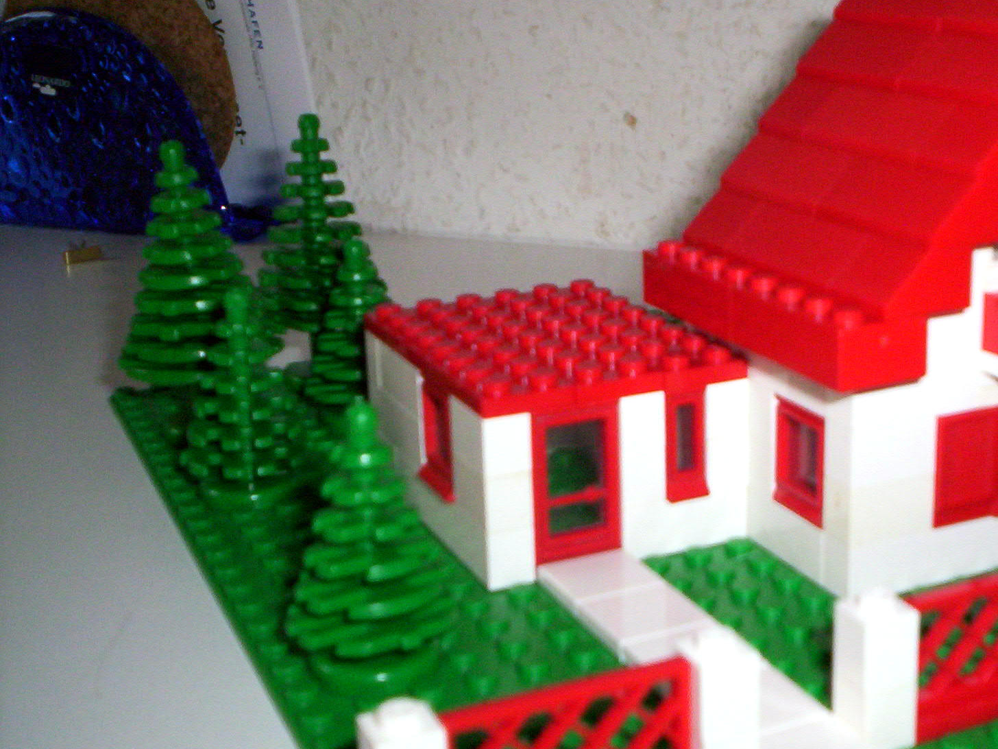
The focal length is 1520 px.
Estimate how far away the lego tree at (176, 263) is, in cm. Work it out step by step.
Edge pixels: (181, 144), (136, 379)
Real size ≈ 5.0 cm
Size in the image = √((181 - 136)² + (379 - 144)²) = 239 px
Distance from the camera = focal length · real size / size in the image = 1520 · 5.0 / 239 = 31.8 cm
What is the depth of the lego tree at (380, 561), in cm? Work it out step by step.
Edge pixels: (375, 412), (309, 658)
Real size ≈ 3.6 cm
Size in the image = √((375 - 309)² + (658 - 412)²) = 255 px
Distance from the camera = focal length · real size / size in the image = 1520 · 3.6 / 255 = 21.5 cm
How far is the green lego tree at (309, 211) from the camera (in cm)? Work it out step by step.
Edge pixels: (319, 123), (270, 313)
Real size ≈ 4.5 cm
Size in the image = √((319 - 270)² + (313 - 123)²) = 196 px
Distance from the camera = focal length · real size / size in the image = 1520 · 4.5 / 196 = 34.9 cm
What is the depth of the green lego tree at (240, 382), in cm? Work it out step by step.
Edge pixels: (254, 289), (205, 488)
Real size ≈ 3.8 cm
Size in the image = √((254 - 205)² + (488 - 289)²) = 205 px
Distance from the camera = focal length · real size / size in the image = 1520 · 3.8 / 205 = 28.2 cm
